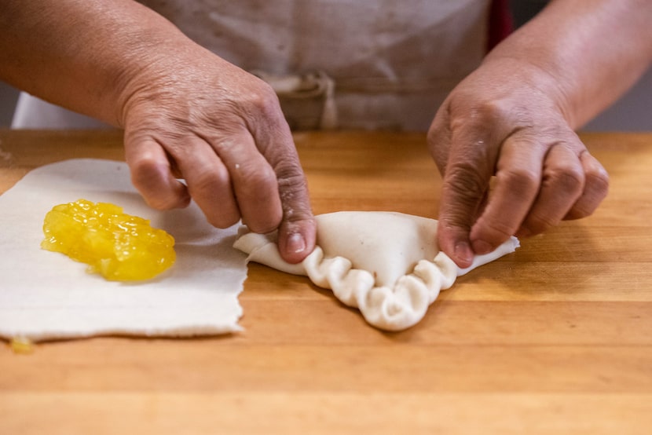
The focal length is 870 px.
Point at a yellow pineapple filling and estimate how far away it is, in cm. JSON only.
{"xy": [108, 240], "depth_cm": 42.6}
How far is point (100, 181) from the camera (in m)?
0.518
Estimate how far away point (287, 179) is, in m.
0.451
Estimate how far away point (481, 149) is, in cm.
44.8
